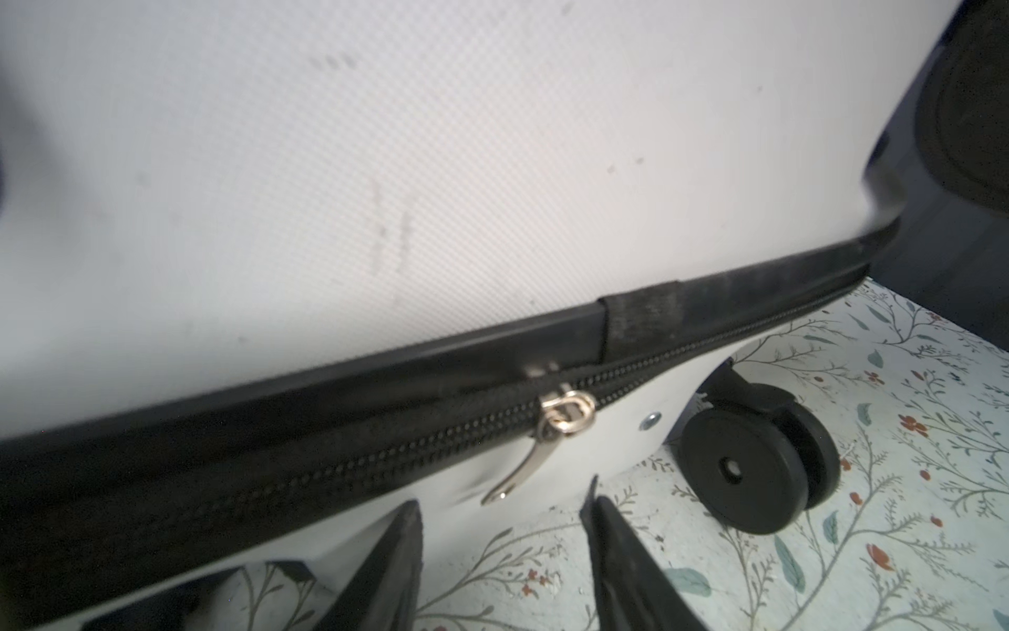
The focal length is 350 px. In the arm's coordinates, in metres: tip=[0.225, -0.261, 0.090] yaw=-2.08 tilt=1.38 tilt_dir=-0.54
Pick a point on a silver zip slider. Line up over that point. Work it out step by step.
Silver zip slider: at (565, 410)
Spot straight below the gripper: (502, 520)
Error right in the image ≈ 0.006 m
Error up in the image ≈ 0.005 m
Image right, in the arm's axes = (cos(yaw), sin(yaw)) = (cos(-2.08), sin(-2.08)) = (-0.487, -0.873)
Image up, in the arm's axes = (-sin(yaw), cos(yaw)) = (0.873, -0.487)
Move = error right * image right + error up * image up = 0.006 * (-0.487, -0.873) + 0.005 * (0.873, -0.487) = (0.001, -0.008) m
Goal = tip + move = (0.225, -0.261) + (0.001, -0.008) = (0.226, -0.269) m
Length of the move = sqrt(0.001^2 + (-0.008)^2) = 0.008 m
Lined up before moving (within 0.02 m)? 0.008 < 0.02, so yes
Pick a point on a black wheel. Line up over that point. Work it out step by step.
Black wheel: at (741, 463)
Spot straight below the gripper: (502, 520)
Error right in the image ≈ 0.124 m
Error up in the image ≈ 0.050 m
Image right, in the arm's axes = (cos(yaw), sin(yaw)) = (cos(-2.08), sin(-2.08)) = (-0.487, -0.873)
Image up, in the arm's axes = (-sin(yaw), cos(yaw)) = (0.873, -0.487)
Move = error right * image right + error up * image up = 0.124 * (-0.487, -0.873) + 0.050 * (0.873, -0.487) = (-0.017, -0.133) m
Goal = tip + move = (0.225, -0.261) + (-0.017, -0.133) = (0.208, -0.394) m
Length of the move = sqrt((-0.017)^2 + (-0.133)^2) = 0.134 m
Lined up before moving (within 0.02 m)? 0.134 >= 0.02, so no
